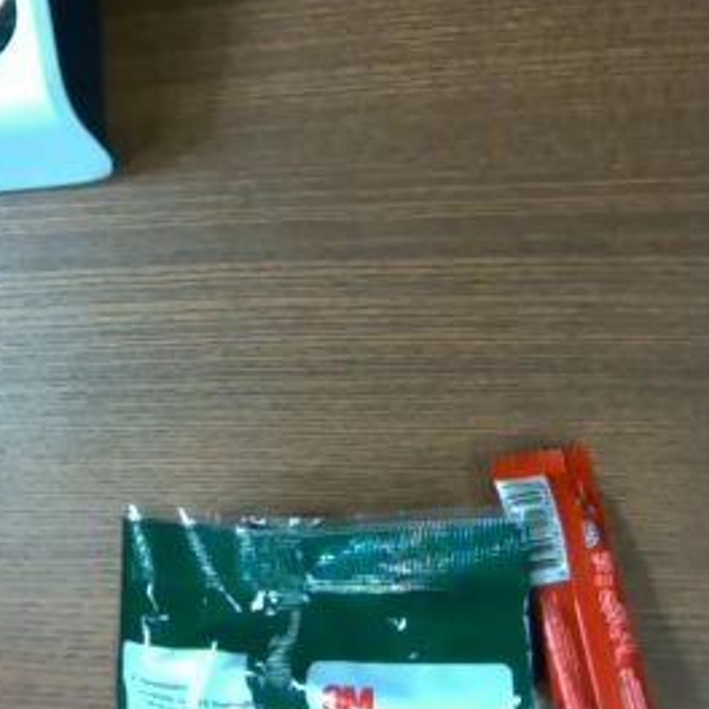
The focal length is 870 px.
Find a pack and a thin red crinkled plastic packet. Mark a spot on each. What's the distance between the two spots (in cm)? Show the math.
Pack: at (326, 635), depth ≈ 26.0 cm
Thin red crinkled plastic packet: at (546, 479), depth ≈ 27.0 cm
Gap in the image plane ≈ 8.1 cm
Depth gap = 27.0 − 26.0 = 1.0 cm
Total distance = √(gap in the image plane² + depth gap²) = √(8.1² + 1.0²) = 8.2 cm
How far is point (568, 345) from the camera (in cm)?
28.4
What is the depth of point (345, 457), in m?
0.290
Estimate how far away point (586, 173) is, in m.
0.287
